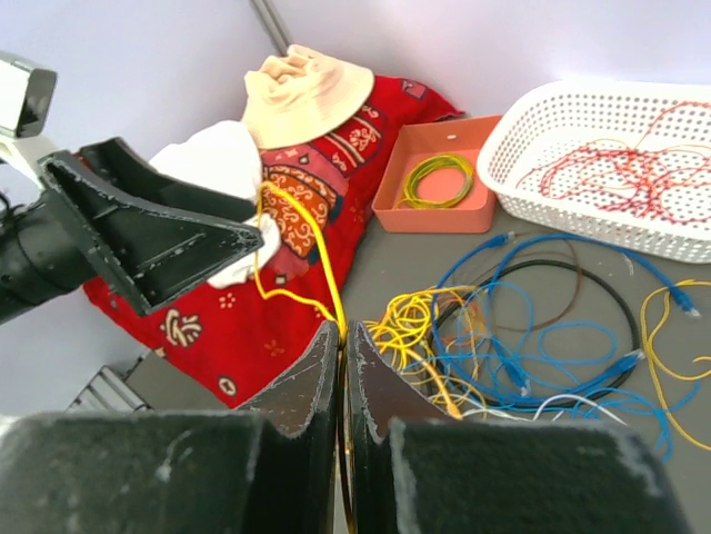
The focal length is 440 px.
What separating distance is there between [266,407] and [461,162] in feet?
2.423

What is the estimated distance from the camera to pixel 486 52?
705 millimetres

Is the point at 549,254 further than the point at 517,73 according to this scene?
No

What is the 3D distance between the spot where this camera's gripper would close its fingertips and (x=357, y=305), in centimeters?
53.7

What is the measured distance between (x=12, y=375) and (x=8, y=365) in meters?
0.020

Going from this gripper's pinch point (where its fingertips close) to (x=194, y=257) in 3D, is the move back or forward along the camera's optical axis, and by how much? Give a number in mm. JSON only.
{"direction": "forward", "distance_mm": 116}

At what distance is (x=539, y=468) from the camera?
0.031 m

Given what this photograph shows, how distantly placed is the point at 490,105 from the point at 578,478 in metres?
0.847

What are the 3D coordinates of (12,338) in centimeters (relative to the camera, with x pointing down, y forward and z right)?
(11.1, 70.2, -55.9)

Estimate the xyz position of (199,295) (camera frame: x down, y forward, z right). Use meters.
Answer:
(0.036, 0.635, -0.228)

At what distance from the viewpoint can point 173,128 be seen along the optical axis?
31.98 inches

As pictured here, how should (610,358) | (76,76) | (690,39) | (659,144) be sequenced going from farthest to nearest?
(76,76)
(659,144)
(690,39)
(610,358)

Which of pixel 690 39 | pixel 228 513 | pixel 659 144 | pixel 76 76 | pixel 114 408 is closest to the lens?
pixel 228 513

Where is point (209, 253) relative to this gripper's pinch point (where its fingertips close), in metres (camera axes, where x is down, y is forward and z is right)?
(-0.031, 0.118, -0.086)

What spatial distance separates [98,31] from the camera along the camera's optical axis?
679mm

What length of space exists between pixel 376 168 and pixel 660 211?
0.420 m

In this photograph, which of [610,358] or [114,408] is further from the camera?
[114,408]

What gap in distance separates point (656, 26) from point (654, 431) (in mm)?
492

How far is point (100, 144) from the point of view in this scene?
1.035ft

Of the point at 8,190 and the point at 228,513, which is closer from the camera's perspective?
the point at 228,513

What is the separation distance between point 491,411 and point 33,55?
2.622 feet

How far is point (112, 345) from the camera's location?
0.836 m

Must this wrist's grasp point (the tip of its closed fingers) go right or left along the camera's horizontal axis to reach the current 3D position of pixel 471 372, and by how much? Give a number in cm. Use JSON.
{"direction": "right", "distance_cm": 15.1}

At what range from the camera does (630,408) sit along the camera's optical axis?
0.464m

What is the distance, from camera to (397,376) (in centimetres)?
9.6

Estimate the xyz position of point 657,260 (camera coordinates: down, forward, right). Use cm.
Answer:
(-1.2, 54.2, 38.0)

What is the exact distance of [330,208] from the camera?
692mm
